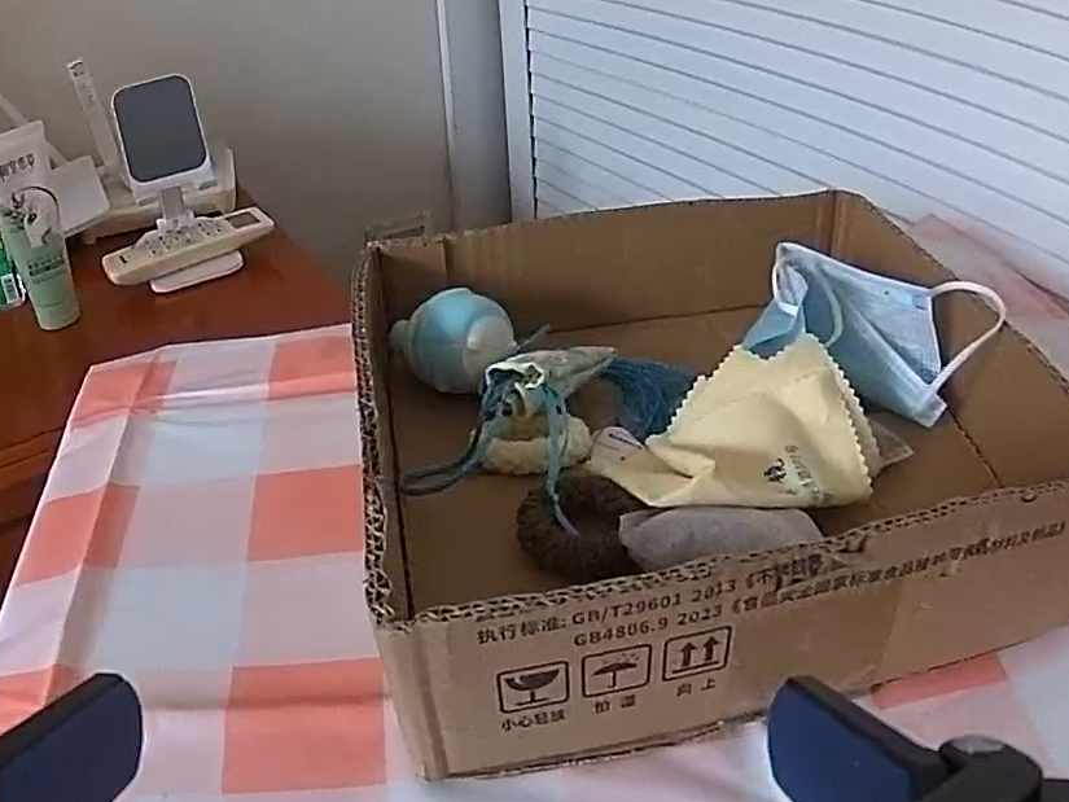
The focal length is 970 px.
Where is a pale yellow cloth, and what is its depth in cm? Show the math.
Pixel: (772, 430)
Edges: (592, 458), (863, 413)
Size in the image = sqrt((863 - 592)^2 + (458 - 413)^2) = 275 px
Physical size ≈ 11.0 cm
Depth = focal length * physical size / size in the image = 970 * 11.0 / 275 = 38.8 cm
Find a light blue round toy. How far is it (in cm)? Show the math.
Pixel: (448, 342)
Edges: (419, 379), (487, 297)
Size in the image = sqrt((487 - 419)^2 + (379 - 297)^2) = 107 px
Physical size ≈ 4.6 cm
Depth = focal length * physical size / size in the image = 970 * 4.6 / 107 = 41.7 cm
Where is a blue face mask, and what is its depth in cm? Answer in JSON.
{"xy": [866, 319], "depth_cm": 39.0}
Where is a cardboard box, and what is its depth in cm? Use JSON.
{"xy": [973, 547], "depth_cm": 26.3}
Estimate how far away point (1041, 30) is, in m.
0.46
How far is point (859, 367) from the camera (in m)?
0.39
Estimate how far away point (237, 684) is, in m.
0.34
